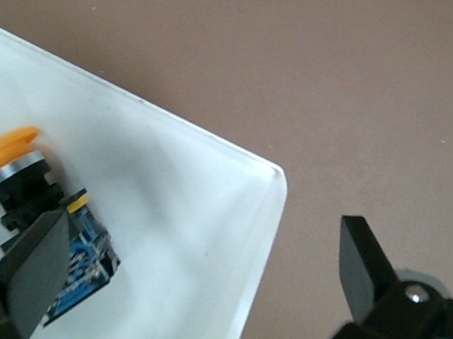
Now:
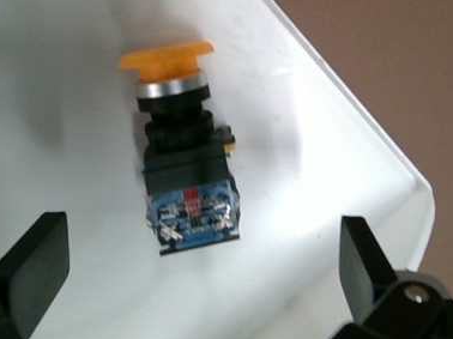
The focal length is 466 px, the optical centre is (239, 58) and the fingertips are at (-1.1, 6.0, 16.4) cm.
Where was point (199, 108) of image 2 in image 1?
[43, 182]
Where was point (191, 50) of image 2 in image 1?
[11, 138]
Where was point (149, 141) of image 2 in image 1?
[5, 229]
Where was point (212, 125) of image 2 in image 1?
[61, 190]
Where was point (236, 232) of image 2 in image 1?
[109, 276]
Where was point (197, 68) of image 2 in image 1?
[28, 149]
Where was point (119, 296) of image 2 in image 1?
out of view
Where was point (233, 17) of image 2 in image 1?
[59, 95]
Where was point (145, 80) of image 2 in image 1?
out of view
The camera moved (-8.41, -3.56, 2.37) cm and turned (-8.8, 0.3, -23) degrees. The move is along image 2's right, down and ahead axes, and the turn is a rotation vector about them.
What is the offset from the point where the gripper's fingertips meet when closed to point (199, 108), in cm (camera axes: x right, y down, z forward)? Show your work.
Same point in image 1: (43, 182)
Lens distortion: small
Corrected for the turn = (43, 182) rotated by (8.8, -0.3, 23) degrees = (25, 25)
Parallax in x = 25 - 199 = -174 px
Pixels from centre = 25 - 239 = -214 px
Depth = (focal length · move right - pixels from centre · move ahead) / parallax = (466 · (-8.41) - (-214) · 2.37) / (-174) = (-3919.06 - (-507.18)) / (-174) = -3411.88 / (-174) = 19.6 cm
Right of the camera = (x - centre x) · depth / focal length = (199 - 239) · 19.6 / 466 = -1.7 cm
Down from the camera = (y - centre y) · depth / focal length = (108 - 58) · 19.6 / 466 = 2.1 cm
From the fingertips = (right, down, depth) - fingertips = (-1.7, 2.1, 19.6) - (-1.1, 6.0, 16.4) = (-0.6, -3.9, 3.2) cm
Between the fingers? no
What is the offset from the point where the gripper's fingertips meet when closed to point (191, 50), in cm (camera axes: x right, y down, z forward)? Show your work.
Same point in image 1: (11, 138)
Lens distortion: small
Corrected for the turn = (11, 138) rotated by (8.8, -0.3, 23) degrees = (9, -28)
Parallax in x = 9 - 191 = -182 px
Pixels from centre = 9 - 239 = -230 px
Depth = (focal length · move right - pixels from centre · move ahead) / parallax = (466 · (-8.41) - (-230) · 2.37) / (-182) = (-3919.06 - (-545.1)) / (-182) = -3373.96 / (-182) = 18.5 cm
Right of the camera = (x - centre x) · depth / focal length = (191 - 239) · 18.5 / 466 = -1.9 cm
Down from the camera = (y - centre y) · depth / focal length = (50 - 58) · 18.5 / 466 = -0.3 cm
From the fingertips = (right, down, depth) - fingertips = (-1.9, -0.3, 18.5) - (-1.1, 6.0, 16.4) = (-0.8, -6.3, 2.1) cm
Between the fingers? no
